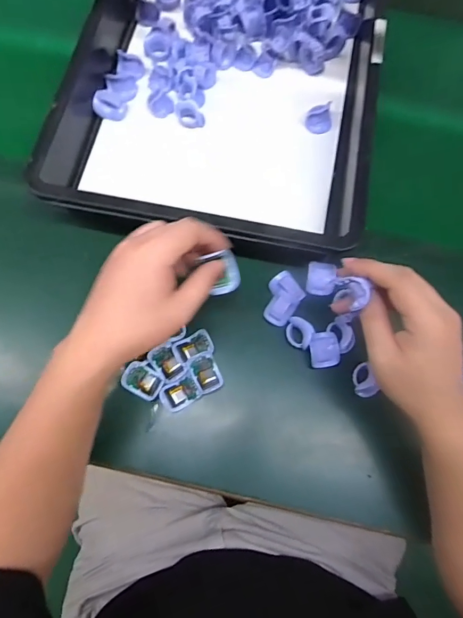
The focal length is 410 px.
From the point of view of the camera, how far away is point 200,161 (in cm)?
56.3

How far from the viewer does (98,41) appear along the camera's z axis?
1.783ft

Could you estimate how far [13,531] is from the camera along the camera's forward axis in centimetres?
32.7

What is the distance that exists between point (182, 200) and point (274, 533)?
45.5cm

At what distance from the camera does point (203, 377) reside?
45.1 cm

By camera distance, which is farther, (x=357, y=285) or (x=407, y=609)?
(x=407, y=609)

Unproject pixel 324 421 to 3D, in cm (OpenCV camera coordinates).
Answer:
(11.7, 14.0, 51.6)

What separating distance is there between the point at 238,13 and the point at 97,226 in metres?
0.372

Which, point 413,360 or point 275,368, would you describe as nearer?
point 413,360

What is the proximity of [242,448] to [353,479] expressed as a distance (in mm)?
152

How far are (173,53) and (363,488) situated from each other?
2.000 ft

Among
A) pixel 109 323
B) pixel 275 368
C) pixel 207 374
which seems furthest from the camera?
pixel 275 368

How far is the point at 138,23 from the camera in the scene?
59.7 cm

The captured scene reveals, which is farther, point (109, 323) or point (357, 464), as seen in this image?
point (357, 464)

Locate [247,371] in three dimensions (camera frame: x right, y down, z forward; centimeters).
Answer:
(2.2, 8.6, 56.6)

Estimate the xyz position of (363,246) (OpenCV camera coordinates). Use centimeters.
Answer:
(16.1, -7.6, 50.0)

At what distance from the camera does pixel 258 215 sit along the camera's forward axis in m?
0.525

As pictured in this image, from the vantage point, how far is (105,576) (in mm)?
537

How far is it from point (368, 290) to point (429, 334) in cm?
5.8

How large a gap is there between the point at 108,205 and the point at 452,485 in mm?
421

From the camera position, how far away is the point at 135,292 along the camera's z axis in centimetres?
32.4

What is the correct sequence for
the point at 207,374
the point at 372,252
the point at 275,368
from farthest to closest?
the point at 275,368 → the point at 372,252 → the point at 207,374

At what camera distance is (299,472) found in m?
0.535
